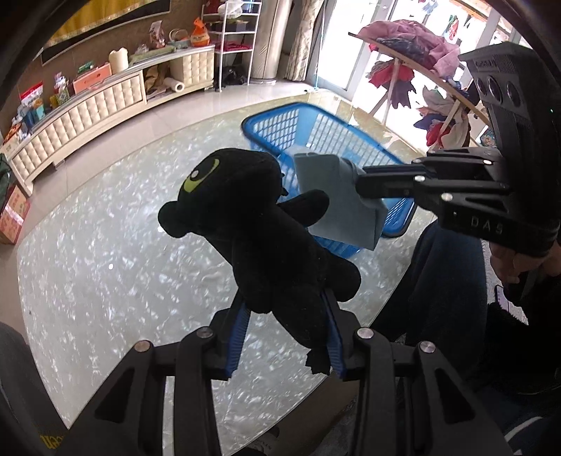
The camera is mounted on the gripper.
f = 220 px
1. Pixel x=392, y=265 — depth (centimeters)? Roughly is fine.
35 cm.
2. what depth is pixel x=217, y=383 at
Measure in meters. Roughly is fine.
0.22 m.
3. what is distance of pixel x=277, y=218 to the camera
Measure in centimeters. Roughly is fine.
11 cm.
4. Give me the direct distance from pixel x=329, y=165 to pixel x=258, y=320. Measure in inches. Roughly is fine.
8 in.
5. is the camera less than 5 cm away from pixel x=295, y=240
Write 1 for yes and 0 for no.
0
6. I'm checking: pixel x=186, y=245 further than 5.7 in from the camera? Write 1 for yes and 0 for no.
1
